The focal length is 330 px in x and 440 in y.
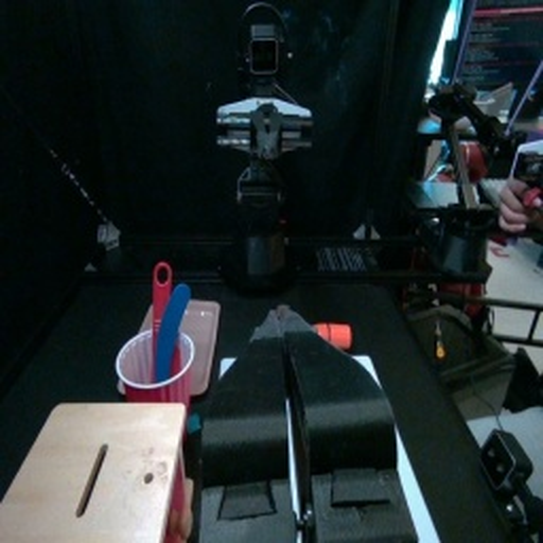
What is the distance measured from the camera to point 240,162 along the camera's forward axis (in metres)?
0.82

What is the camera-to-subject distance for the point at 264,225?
0.65m

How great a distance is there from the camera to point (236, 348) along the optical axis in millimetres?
550

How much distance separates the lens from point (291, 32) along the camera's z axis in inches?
28.14

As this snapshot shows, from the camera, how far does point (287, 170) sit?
795 millimetres
